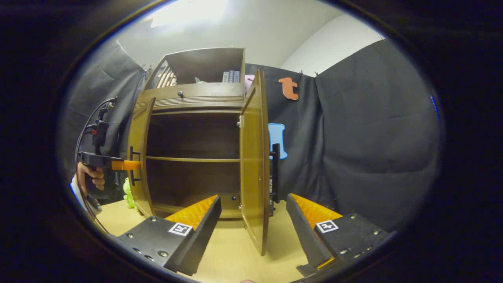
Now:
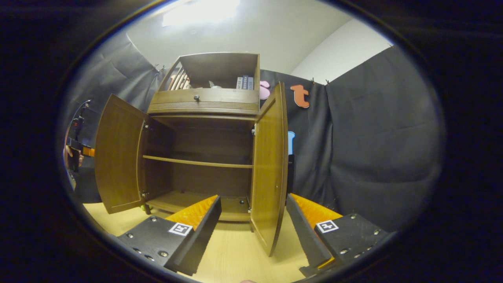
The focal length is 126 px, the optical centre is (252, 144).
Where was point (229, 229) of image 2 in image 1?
[223, 227]
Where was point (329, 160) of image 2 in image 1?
[321, 152]
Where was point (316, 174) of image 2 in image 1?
[309, 166]
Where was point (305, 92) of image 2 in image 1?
[294, 85]
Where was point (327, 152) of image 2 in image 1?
[318, 144]
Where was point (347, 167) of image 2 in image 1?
[341, 158]
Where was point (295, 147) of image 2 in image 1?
[286, 140]
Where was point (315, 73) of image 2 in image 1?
[304, 66]
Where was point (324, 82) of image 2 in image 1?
[313, 74]
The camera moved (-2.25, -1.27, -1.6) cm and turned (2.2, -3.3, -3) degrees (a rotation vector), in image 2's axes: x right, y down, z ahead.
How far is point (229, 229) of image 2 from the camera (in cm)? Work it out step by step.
In image 1: (223, 227)
Lens distortion: too large to triangulate
Depth ≈ 46.1 cm
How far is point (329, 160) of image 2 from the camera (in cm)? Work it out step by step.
In image 1: (321, 152)
Lens distortion: too large to triangulate
Depth ≈ 89.3 cm
